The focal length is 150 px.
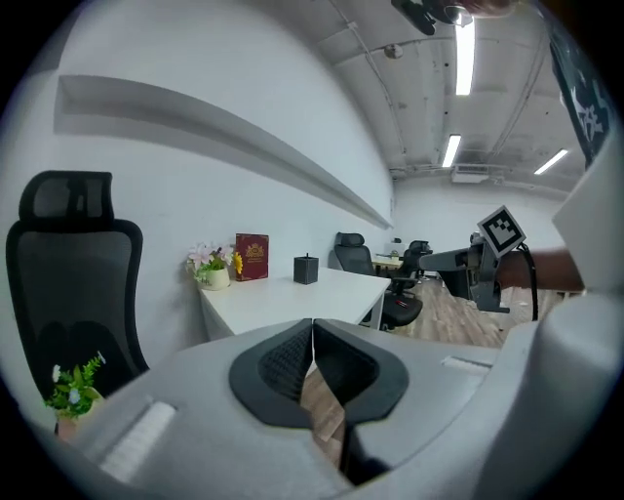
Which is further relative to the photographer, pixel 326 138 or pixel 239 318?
pixel 326 138

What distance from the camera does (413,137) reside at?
8.141 ft

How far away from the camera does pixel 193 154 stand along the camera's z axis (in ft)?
1.505

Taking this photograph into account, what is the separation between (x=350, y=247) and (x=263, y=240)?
1026mm

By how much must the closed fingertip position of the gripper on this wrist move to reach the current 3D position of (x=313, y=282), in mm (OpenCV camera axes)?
(-5, 111, 586)

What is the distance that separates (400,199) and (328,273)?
4974 millimetres

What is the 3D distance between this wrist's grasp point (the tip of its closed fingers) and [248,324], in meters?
0.293

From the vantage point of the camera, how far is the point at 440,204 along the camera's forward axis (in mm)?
3764

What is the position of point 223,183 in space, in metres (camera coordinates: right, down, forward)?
(-0.419, -0.309, 0.596)

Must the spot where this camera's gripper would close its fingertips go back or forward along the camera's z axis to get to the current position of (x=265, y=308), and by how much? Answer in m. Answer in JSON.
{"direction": "forward", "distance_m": 0.301}

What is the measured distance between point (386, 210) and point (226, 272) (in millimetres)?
3495

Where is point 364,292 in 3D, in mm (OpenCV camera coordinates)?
(216, 185, 588)

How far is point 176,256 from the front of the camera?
0.465 meters

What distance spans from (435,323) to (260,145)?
2.615 meters

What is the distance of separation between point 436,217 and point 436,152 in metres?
1.982

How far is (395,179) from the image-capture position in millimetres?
4562

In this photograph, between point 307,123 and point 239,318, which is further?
point 307,123

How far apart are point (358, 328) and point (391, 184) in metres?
5.073

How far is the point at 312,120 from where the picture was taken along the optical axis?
2.747 ft

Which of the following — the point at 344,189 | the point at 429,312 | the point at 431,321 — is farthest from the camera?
the point at 429,312

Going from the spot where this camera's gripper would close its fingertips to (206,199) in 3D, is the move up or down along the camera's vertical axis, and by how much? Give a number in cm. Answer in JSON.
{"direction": "up", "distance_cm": 26.8}

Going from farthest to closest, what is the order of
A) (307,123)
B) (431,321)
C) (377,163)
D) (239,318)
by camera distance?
(377,163) → (431,321) → (307,123) → (239,318)

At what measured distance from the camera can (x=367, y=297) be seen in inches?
20.98

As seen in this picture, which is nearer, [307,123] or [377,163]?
[307,123]

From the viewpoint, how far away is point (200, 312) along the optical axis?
0.540 meters

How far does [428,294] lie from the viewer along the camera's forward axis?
2603 millimetres

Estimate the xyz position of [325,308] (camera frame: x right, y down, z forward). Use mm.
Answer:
(38, 185, 436)
